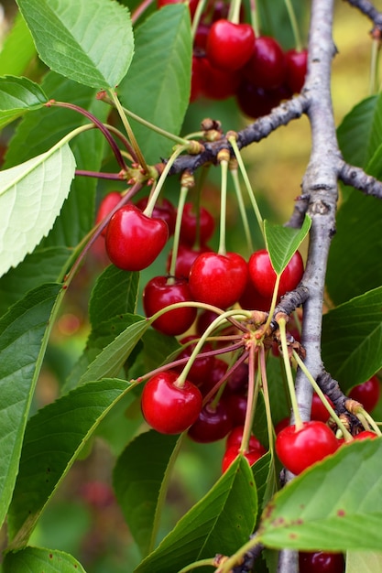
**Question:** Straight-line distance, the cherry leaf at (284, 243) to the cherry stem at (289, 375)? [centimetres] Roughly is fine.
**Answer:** 6 cm.

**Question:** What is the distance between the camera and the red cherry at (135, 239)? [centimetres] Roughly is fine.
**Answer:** 37 cm.

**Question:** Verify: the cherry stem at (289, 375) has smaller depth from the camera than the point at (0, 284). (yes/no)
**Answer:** Yes.

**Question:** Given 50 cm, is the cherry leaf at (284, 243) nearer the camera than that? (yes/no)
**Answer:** Yes.

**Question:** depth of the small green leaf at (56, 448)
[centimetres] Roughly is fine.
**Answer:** 36 cm.

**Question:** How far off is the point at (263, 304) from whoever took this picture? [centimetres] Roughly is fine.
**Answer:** 40 cm.

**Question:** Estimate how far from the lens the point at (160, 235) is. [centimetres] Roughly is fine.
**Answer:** 37 cm.

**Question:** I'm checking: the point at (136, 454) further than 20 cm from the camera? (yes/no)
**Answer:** Yes.

